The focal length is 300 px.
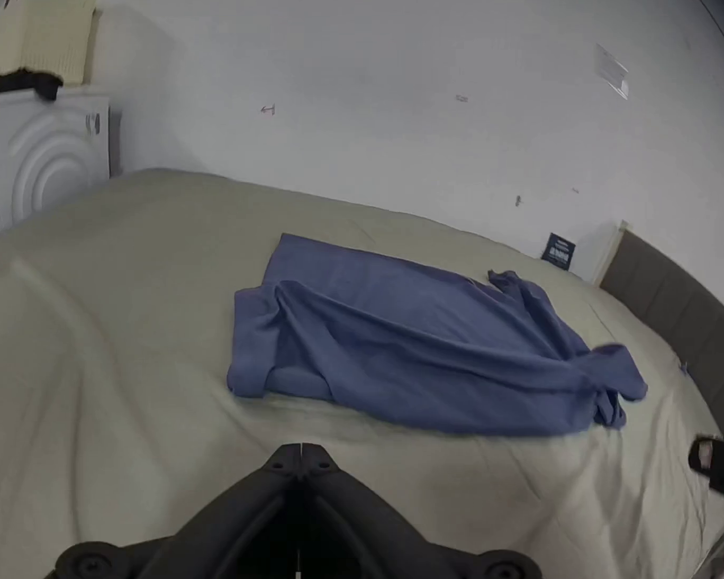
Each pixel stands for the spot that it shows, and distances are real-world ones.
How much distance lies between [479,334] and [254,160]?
3.100 ft

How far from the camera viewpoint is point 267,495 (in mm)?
67

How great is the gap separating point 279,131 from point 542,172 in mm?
1015

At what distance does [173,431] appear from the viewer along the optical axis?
171mm

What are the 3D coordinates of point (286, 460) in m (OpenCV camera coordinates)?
(-0.024, 0.057, 0.088)

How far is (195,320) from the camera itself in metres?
0.28

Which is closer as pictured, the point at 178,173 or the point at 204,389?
the point at 204,389

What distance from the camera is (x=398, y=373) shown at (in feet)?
0.94

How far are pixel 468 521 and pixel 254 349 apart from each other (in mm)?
230

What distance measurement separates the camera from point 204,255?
1.323 feet

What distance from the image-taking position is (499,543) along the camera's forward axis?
162 mm

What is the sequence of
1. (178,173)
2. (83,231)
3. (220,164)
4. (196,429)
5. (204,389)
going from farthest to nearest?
(220,164)
(178,173)
(83,231)
(204,389)
(196,429)

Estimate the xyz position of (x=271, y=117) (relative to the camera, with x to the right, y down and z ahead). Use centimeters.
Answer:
(-28.4, -60.8, 91.1)

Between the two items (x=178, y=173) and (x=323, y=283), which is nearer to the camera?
(x=323, y=283)

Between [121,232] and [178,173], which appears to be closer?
[121,232]

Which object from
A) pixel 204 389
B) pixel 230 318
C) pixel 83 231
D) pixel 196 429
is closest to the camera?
pixel 196 429

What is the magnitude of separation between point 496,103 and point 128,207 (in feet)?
3.92

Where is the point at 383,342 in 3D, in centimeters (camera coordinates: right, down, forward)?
(2.3, 5.4, 30.5)

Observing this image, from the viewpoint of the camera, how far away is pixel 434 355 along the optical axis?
31.3 centimetres

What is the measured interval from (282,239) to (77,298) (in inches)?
13.11

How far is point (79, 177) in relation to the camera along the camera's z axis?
63.8 cm

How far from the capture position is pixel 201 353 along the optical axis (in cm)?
24.6

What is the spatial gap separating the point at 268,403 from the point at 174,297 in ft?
0.60
